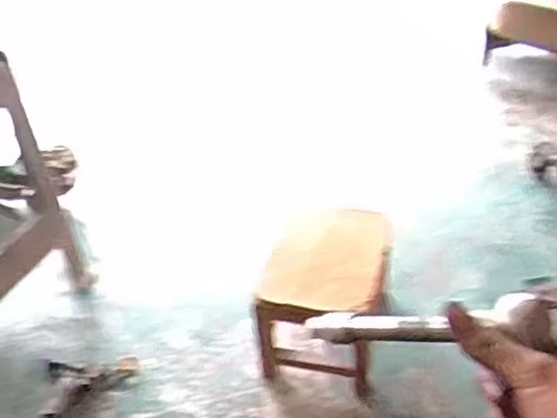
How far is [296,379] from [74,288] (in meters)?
0.65

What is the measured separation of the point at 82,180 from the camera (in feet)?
9.35

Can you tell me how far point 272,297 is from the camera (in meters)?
1.35

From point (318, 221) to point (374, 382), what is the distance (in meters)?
0.37

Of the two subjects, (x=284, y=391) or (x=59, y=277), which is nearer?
(x=284, y=391)

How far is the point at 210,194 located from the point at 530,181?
47.71 inches

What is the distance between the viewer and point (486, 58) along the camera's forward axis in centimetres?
263.6

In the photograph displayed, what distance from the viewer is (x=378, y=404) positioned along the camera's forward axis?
1.47 m

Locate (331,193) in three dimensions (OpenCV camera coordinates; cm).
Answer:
(19.5, -5.7, 244.8)

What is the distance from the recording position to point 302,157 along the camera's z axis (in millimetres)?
2619

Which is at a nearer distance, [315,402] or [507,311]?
[507,311]

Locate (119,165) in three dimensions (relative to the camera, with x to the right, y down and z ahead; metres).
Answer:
(-0.671, -0.187, 2.831)

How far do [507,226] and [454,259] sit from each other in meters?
0.31

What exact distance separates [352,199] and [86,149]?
120.4 cm

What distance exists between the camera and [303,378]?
4.694 ft

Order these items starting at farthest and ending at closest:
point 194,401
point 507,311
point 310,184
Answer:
point 310,184, point 194,401, point 507,311

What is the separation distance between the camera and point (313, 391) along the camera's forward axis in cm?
142.1

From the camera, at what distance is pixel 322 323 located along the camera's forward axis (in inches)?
18.68

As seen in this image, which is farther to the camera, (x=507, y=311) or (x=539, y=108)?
(x=539, y=108)

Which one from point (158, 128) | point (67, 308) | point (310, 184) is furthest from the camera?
point (158, 128)

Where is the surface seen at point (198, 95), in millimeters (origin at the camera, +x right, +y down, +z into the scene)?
(-338, -483, 2823)

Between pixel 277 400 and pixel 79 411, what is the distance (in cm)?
41.3

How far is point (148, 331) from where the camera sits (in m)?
1.62
